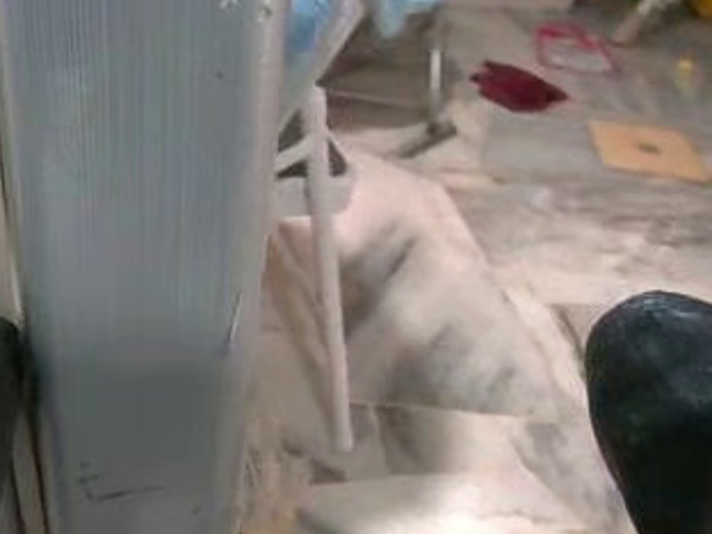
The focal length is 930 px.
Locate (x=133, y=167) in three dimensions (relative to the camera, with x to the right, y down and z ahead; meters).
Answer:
(-0.021, -0.009, 0.085)

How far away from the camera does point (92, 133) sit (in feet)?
0.271

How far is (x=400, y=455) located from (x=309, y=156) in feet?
1.548

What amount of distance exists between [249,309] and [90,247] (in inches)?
0.75

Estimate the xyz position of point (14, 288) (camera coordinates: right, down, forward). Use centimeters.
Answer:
(-3.6, 0.2, 9.5)

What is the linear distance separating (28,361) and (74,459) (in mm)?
16

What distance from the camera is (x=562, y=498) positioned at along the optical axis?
3.772 ft

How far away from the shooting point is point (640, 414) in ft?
0.300

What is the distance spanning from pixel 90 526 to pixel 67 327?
3.3 cm

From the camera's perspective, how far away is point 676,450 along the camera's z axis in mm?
85

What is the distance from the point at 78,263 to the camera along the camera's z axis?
9.1 centimetres

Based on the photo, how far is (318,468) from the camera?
1123 millimetres

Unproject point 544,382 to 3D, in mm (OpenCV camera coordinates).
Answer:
(258, 162, 1319)

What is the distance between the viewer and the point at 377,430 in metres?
1.190

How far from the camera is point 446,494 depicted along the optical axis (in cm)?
112.4

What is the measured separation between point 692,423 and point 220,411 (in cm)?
5.0

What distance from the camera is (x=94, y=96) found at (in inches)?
3.16
